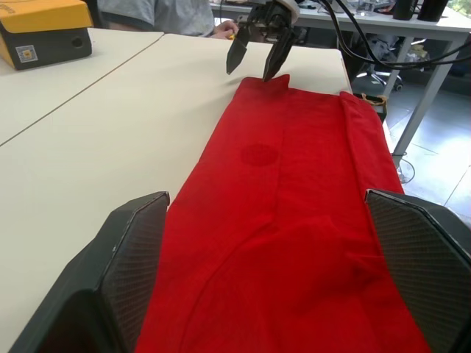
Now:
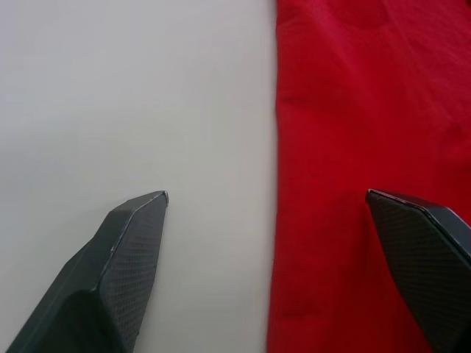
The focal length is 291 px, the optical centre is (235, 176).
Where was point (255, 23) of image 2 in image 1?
[158, 160]
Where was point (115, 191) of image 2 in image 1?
[61, 247]
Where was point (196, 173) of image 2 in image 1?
hidden
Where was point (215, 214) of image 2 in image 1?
hidden
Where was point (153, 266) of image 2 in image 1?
on the gripper
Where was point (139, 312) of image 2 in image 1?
on the gripper
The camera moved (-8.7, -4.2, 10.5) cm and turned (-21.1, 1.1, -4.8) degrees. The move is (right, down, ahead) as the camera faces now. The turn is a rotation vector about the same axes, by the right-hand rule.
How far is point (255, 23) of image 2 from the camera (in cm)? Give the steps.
Match in image 1: (158, 160)
Lens distortion: small
With the camera's turn undone = (158, 160) rotated by (21.1, -1.1, 4.8) degrees = (151, 37)
Shift in x = 151 - 255 = -104 px
Pixels from centre = 151 - 235 = -84 px
Depth = (focal length * move right - pixels from centre * move ahead) / shift = (291 * (-8.7) - (-84) * 10.5) / (-104) = (-2531.7 - (-882)) / (-104) = -1649.7 / (-104) = 15.9 cm
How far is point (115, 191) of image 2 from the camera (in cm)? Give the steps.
Match in image 1: (61, 247)
Lens distortion: small
With the camera's turn undone = (61, 247) rotated by (21.1, -1.1, 4.8) degrees = (55, 124)
Shift in y = 124 - 191 = -67 px
Pixels from centre = 124 - 176 = -52 px
Depth = (focal length * move down - pixels from centre * move ahead) / shift = (291 * (-4.2) - (-52) * 10.5) / (-67) = (-1222.2 - (-546)) / (-67) = -676.2 / (-67) = 10.1 cm
